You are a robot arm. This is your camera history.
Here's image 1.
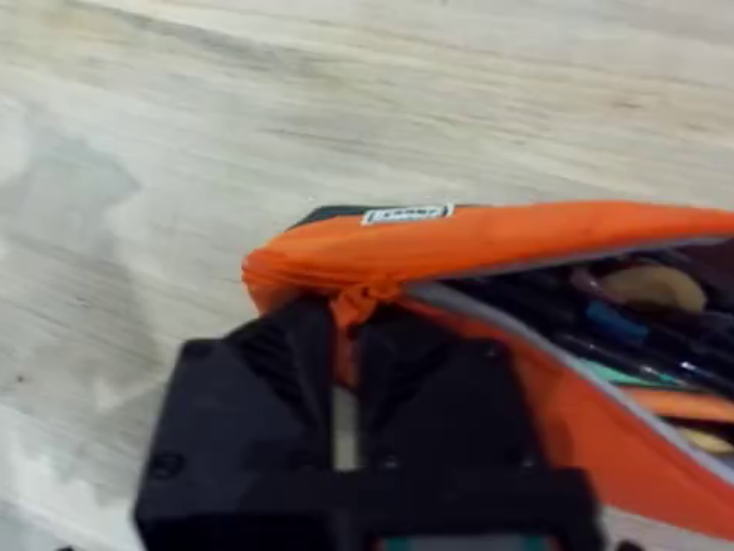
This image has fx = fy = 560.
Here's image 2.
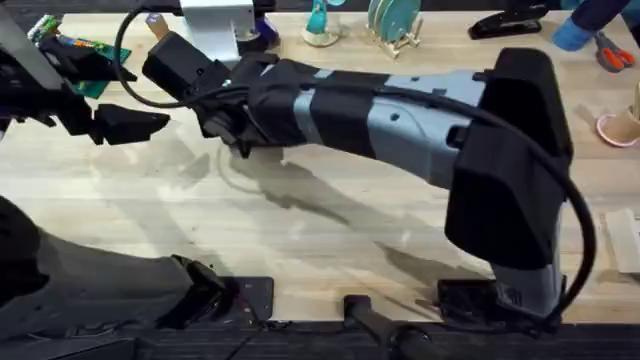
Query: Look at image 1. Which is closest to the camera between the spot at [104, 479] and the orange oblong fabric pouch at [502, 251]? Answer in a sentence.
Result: Of the spot at [104, 479] and the orange oblong fabric pouch at [502, 251], the camera is closer to the orange oblong fabric pouch at [502, 251].
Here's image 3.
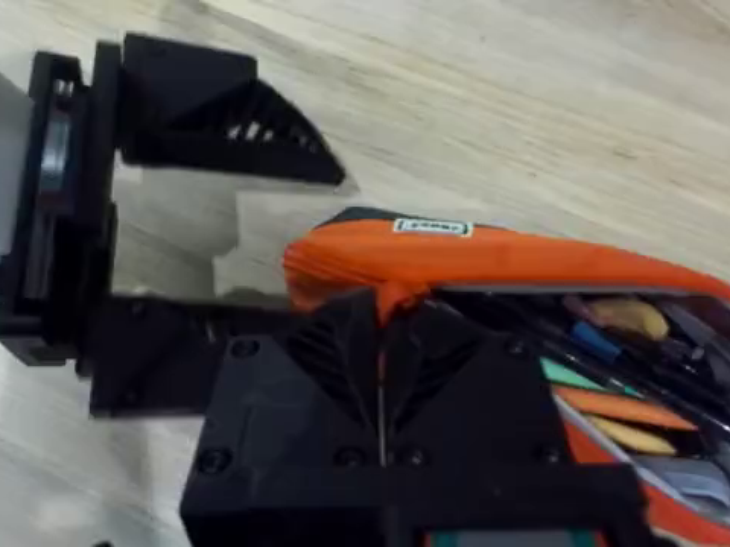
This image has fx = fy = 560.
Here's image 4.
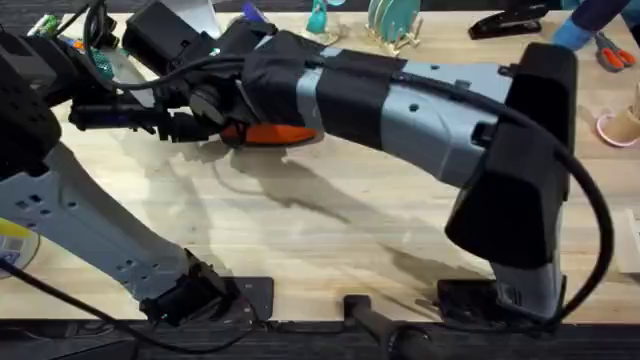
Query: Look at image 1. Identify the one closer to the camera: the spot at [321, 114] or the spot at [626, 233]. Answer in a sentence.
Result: In the comparison between the spot at [321, 114] and the spot at [626, 233], the closer to the camera is the spot at [626, 233].
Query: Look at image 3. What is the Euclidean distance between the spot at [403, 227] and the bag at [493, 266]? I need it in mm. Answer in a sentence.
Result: The direct distance between the spot at [403, 227] and the bag at [493, 266] works out to 43mm.
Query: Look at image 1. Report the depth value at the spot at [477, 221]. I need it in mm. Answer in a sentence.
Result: The spot at [477, 221] lies at roughly 198mm from the camera.
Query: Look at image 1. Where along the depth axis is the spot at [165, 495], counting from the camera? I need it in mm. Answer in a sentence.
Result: From where the picture was taken, the spot at [165, 495] is about 109mm away.
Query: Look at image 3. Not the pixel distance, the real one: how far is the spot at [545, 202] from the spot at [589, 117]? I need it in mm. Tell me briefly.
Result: Straight-line distance, the spot at [545, 202] to the spot at [589, 117]: 53mm.
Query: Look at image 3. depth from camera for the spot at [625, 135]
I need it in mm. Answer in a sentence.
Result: The camera depth at the spot at [625, 135] is 298mm.
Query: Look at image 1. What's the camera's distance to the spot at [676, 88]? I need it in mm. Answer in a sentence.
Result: The spot at [676, 88] lies at roughly 262mm from the camera.
